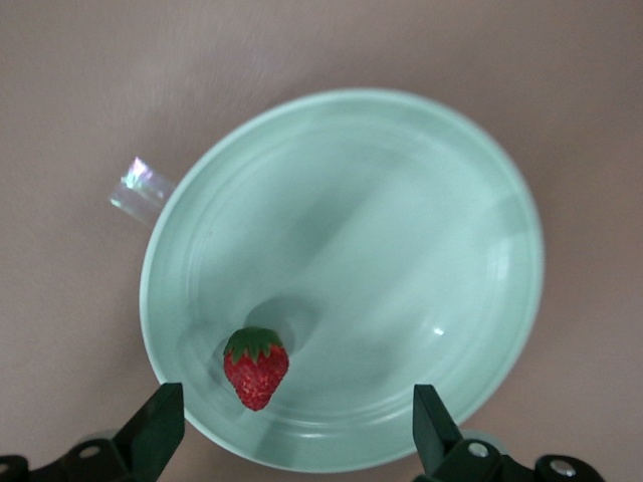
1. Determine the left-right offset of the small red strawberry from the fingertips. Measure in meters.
0.022 meters to the left
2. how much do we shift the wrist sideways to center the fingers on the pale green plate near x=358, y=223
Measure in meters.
0.027 meters to the right
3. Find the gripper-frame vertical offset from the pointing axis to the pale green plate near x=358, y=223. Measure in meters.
0.070 meters up
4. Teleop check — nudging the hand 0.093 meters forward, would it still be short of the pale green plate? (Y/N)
N
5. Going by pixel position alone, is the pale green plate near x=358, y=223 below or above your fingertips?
above
